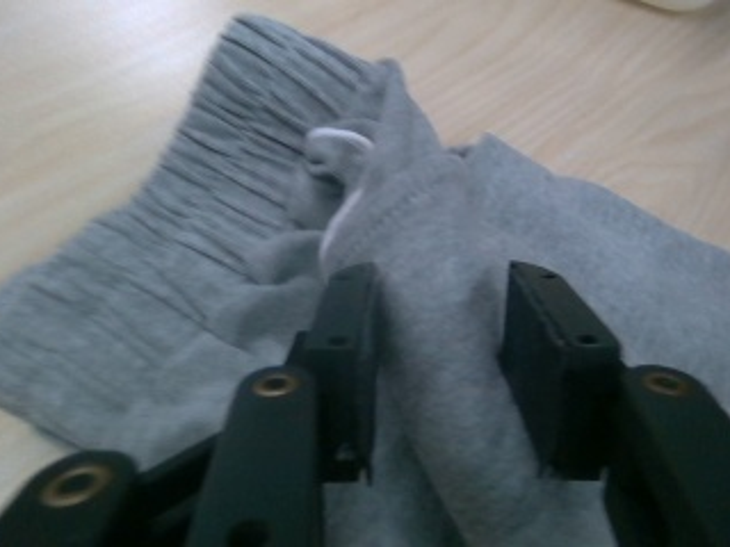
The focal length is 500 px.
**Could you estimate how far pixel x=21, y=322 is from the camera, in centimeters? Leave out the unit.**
14.9

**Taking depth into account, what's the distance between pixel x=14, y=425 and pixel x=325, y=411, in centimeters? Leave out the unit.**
11.9

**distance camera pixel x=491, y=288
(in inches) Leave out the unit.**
4.8

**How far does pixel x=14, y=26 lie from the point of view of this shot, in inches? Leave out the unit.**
8.8

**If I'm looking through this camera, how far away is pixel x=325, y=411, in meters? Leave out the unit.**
0.074

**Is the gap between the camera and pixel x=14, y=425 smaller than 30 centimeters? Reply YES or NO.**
YES

